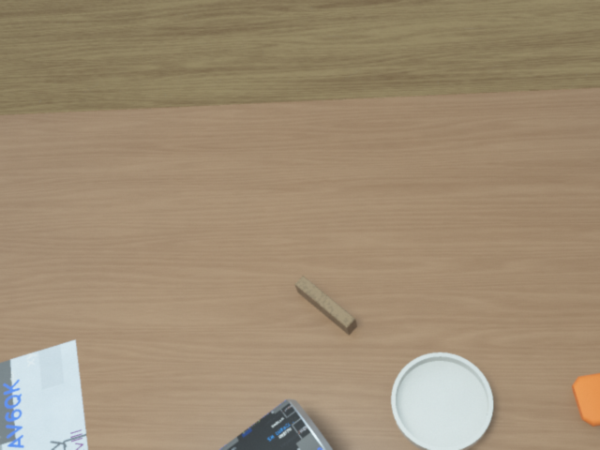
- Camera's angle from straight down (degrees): 30°
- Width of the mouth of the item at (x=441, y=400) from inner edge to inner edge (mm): 68 mm
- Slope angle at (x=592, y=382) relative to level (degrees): 1°
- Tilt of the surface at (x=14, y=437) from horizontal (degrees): 0°
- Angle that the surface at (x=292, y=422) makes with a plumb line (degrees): 71°
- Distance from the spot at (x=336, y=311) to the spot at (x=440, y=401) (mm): 105 mm
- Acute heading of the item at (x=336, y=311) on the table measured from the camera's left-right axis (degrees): 44°
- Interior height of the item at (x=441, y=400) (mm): 10 mm
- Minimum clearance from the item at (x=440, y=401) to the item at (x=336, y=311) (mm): 53 mm
